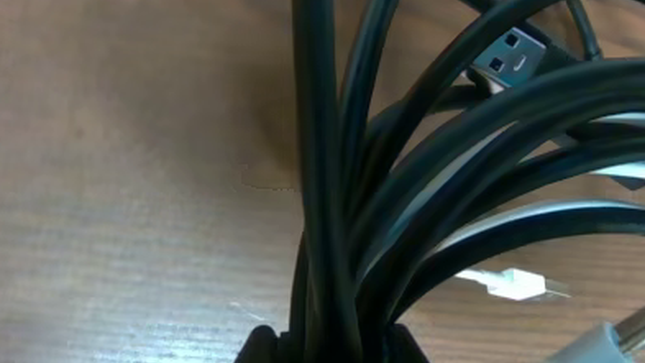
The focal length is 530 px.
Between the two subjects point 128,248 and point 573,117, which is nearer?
point 573,117

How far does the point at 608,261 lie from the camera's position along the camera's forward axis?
21.5 cm

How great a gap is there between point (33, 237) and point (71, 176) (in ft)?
0.08

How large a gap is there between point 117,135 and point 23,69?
0.04m

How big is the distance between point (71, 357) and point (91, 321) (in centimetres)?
1.3

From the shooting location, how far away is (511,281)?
8.17 inches

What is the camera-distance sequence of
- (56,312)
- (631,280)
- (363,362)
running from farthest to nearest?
1. (631,280)
2. (56,312)
3. (363,362)

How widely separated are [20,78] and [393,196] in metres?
0.15

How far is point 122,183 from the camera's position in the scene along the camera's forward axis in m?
0.18

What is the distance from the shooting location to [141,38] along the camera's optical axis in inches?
7.32

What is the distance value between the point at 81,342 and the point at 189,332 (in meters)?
0.04

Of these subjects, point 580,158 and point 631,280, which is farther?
point 631,280

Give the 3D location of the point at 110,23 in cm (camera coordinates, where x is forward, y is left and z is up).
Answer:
(18.4, 7.3, 5.5)

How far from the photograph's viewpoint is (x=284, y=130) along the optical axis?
0.636ft

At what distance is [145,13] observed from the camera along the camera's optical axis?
18.6 cm

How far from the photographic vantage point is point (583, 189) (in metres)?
0.22

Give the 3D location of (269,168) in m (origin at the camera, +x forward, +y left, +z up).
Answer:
(0.193, 0.019, 0.005)

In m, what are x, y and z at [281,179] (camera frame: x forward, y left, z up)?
(0.194, 0.015, 0.001)

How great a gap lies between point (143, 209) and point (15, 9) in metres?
0.08

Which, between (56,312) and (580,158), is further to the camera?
(56,312)

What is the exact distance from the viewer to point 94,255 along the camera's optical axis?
18.3cm

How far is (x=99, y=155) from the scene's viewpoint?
0.18 m

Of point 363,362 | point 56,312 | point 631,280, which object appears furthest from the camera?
point 631,280
